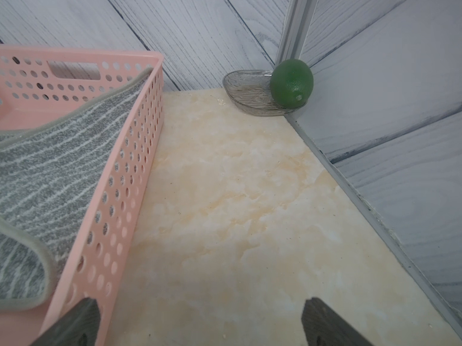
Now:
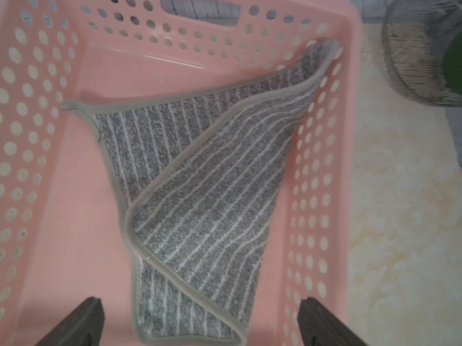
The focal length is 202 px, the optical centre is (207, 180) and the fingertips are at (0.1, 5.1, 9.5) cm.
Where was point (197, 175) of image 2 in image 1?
[50, 149]
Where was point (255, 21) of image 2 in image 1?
[109, 71]
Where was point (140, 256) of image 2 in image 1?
out of view
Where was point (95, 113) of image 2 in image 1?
out of view
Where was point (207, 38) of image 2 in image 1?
[87, 89]
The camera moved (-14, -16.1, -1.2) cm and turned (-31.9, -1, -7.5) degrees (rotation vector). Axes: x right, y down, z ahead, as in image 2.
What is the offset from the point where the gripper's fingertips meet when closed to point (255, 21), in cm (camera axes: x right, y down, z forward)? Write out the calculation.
In image 1: (109, 71)
Lens distortion: small
With the camera's turn undone = (109, 71) rotated by (31.9, 1, 7.5) degrees = (74, -199)
Parallax in y = -199 - 21 = -220 px
Pixels from centre = -199 - 180 = -379 px
Depth = (focal length * move down - pixels from centre * move ahead) / parallax = (202 * (-16.1) - (-379) * (-1.2)) / (-220) = (-3252.2 - 454.8) / (-220) = -3707 / (-220) = 16.9 cm
Right of the camera: about 4.1 cm
Down from the camera: about -12.5 cm
From the fingertips = (right, down, depth) - fingertips = (4.1, -12.5, 16.9) - (0.1, 5.1, 9.5) = (4.0, -17.6, 7.4) cm
Is that point where the fingertips would close? no
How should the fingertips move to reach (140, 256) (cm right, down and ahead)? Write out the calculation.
In image 1: out of view, so can't triangulate
Depth by eye: about 18.5 cm
Right of the camera: about -6.1 cm
Down from the camera: about 6.5 cm
From the fingertips = (right, down, depth) - fingertips = (-6.1, 6.5, 18.5) - (0.1, 5.1, 9.5) = (-6.2, 1.4, 9.0) cm
Is that point where the fingertips would close? no
